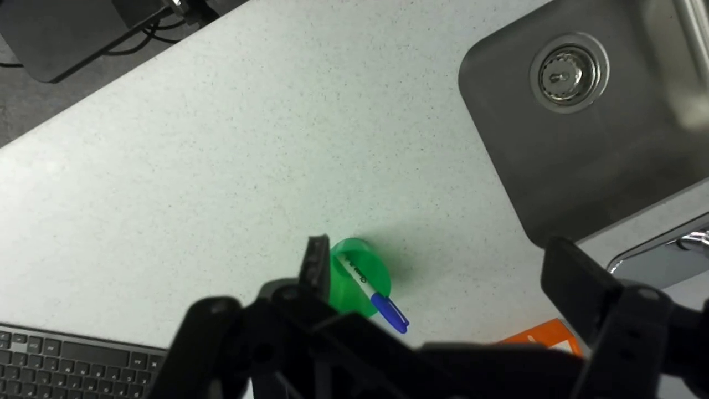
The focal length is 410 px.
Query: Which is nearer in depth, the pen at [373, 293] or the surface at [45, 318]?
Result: The pen at [373, 293] is nearer.
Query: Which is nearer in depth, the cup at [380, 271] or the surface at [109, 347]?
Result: The cup at [380, 271] is nearer.
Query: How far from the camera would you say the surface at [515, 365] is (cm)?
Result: Somewhere near 9.0 cm.
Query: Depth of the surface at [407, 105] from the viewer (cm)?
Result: It's 45.1 cm away.
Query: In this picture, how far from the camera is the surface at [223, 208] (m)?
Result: Maybe 0.476 m.
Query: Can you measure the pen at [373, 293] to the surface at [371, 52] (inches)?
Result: 10.0 in
